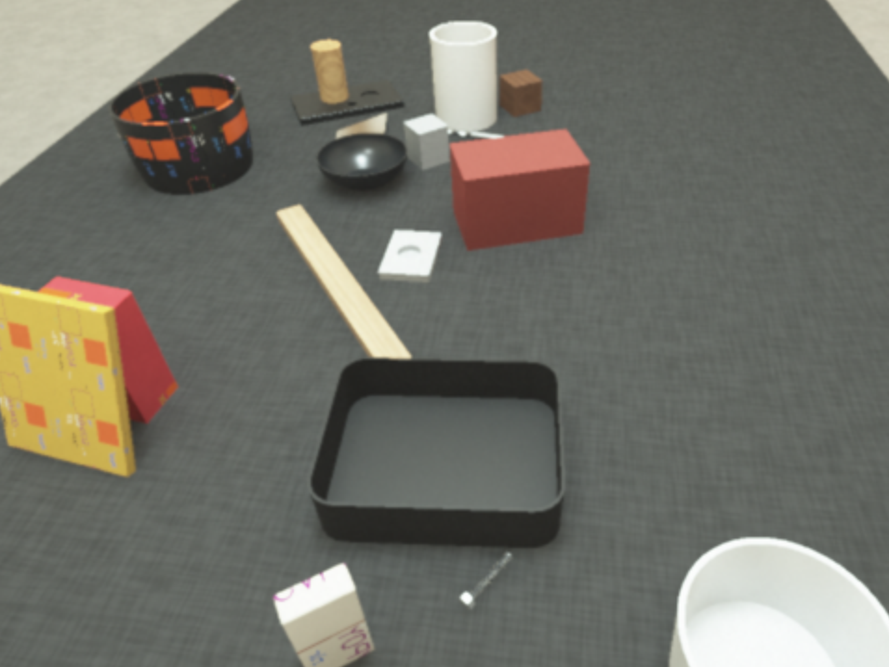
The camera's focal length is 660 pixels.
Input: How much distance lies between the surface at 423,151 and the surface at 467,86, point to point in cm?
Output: 10.5 cm.
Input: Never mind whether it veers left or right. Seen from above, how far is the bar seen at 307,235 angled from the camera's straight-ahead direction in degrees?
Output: 25°.
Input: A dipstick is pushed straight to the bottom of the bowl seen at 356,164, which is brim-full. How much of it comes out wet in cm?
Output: 2.9 cm.
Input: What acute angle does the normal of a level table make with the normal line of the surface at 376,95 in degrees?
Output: 1°.
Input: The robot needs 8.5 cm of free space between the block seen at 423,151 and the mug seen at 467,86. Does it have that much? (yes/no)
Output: No.
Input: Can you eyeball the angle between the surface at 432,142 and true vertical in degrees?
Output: 1°.
